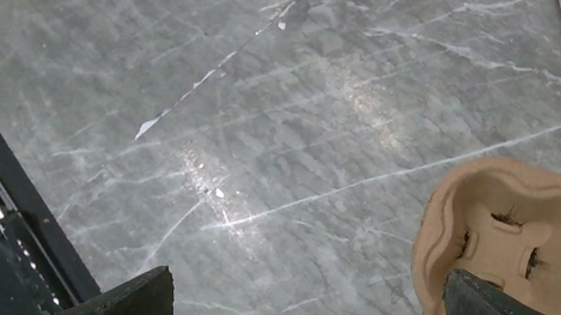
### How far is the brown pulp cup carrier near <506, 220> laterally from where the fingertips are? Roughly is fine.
Probably 12 centimetres to the right.

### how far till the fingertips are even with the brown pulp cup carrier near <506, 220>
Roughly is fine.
12 centimetres.

